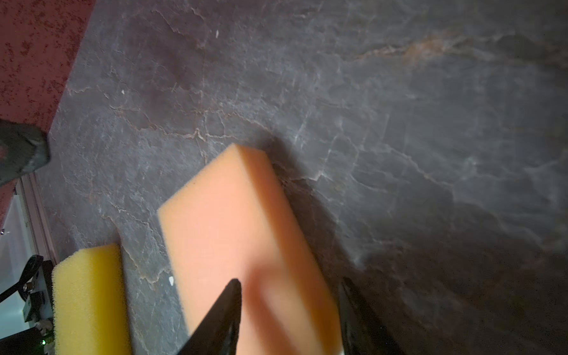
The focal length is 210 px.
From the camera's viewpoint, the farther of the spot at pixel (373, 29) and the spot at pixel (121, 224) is the spot at pixel (121, 224).
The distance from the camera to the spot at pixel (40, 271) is 28 cm.
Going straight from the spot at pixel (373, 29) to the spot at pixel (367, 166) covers 7 cm.
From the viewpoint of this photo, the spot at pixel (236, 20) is 15 cm away.
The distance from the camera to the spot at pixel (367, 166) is 11 cm.
